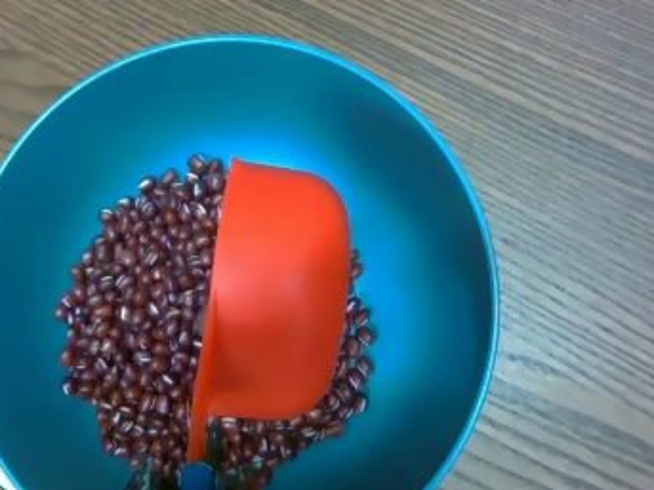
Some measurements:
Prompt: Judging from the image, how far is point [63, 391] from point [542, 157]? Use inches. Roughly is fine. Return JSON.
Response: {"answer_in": 9}

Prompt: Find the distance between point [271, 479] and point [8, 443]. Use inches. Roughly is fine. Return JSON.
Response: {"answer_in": 4}

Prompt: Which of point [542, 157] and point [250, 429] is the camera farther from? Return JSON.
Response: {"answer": "point [542, 157]"}

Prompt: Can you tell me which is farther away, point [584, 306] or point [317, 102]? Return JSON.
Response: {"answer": "point [584, 306]"}

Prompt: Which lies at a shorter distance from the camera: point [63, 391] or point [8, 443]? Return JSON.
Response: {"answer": "point [8, 443]"}

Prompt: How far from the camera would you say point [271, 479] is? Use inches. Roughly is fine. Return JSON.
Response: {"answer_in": 9}

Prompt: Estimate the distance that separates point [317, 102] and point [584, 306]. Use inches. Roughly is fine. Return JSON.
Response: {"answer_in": 6}

